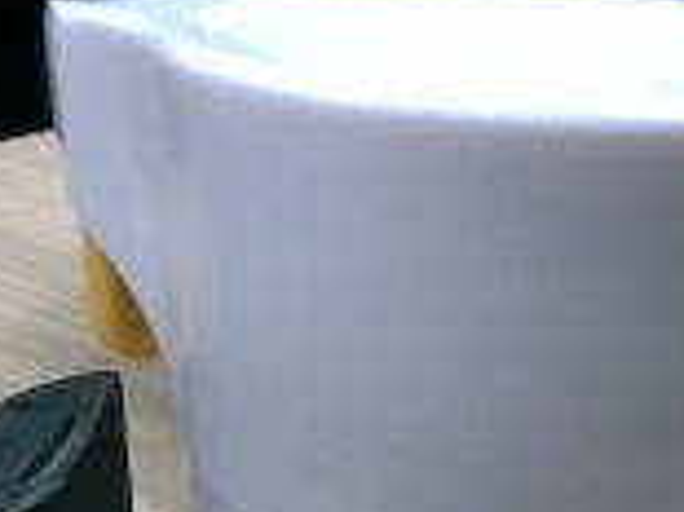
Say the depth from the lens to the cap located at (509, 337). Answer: Its depth is about 2.2 inches.
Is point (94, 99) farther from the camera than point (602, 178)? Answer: Yes
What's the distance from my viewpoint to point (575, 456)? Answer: It's about 2.3 inches away.
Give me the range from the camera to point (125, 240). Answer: Looks like 2.7 inches.
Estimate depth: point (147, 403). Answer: Somewhere near 10.9 inches.
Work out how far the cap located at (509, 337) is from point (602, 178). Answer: They're about 0.6 inches apart.
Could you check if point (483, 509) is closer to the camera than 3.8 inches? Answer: Yes
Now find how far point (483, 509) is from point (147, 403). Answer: Approximately 8.9 inches.
